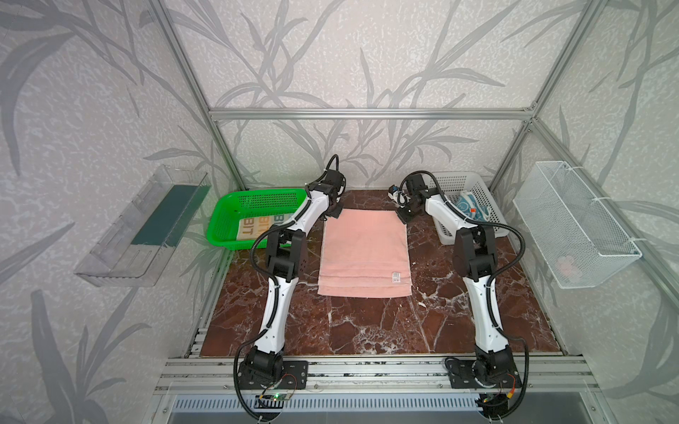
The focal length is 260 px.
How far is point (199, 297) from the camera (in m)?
0.94
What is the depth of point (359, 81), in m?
0.90
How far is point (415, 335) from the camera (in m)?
0.83
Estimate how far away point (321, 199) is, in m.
0.76
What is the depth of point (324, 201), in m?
0.77
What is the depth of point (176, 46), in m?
0.78
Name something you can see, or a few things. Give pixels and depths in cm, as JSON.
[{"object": "aluminium cage frame", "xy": [217, 116], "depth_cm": 95.5}, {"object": "white wire mesh basket", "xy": [579, 251], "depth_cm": 77.6}]
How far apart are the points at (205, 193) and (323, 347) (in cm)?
58.7
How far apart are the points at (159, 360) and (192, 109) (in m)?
0.80
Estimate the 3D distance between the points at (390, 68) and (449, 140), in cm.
39.2
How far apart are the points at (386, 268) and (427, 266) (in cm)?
15.9
